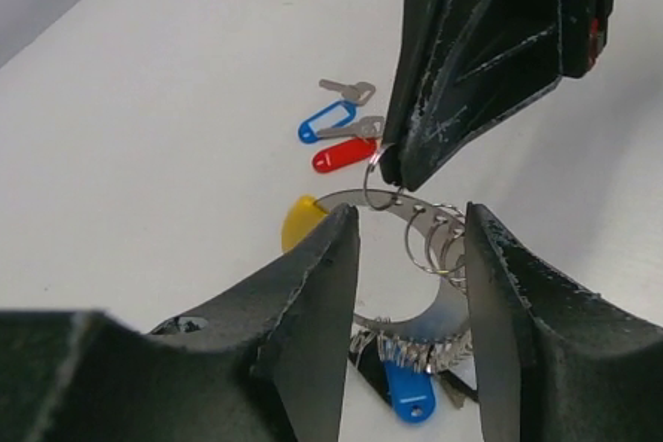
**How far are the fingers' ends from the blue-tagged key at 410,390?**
~17.9 centimeters

